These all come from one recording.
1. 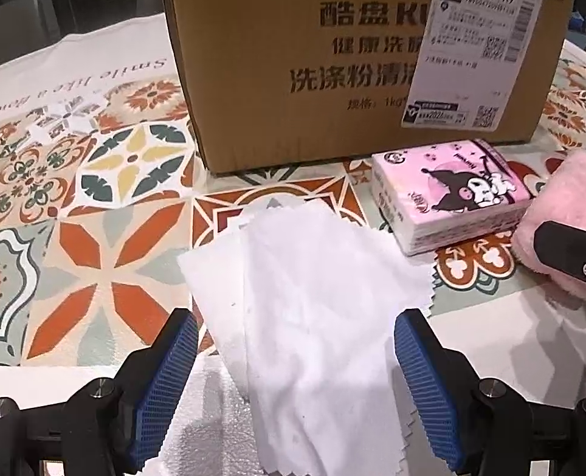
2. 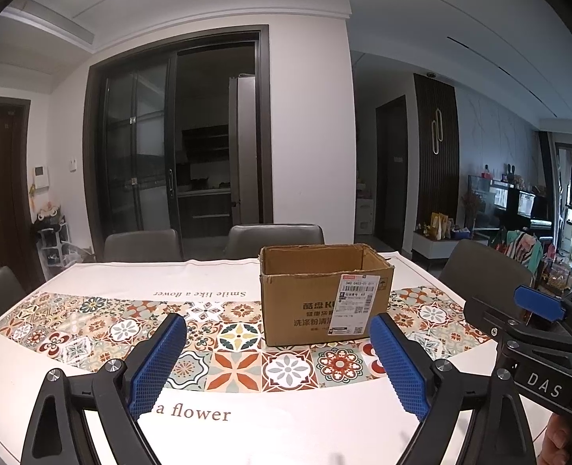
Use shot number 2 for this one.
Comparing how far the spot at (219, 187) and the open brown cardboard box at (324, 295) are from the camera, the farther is the spot at (219, 187).
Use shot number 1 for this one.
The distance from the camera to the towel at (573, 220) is 0.124 metres.
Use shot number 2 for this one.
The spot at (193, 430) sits 0.226 metres from the camera.
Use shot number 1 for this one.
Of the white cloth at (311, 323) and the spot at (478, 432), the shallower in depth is the spot at (478, 432).
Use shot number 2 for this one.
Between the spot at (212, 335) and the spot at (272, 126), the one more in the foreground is the spot at (212, 335).
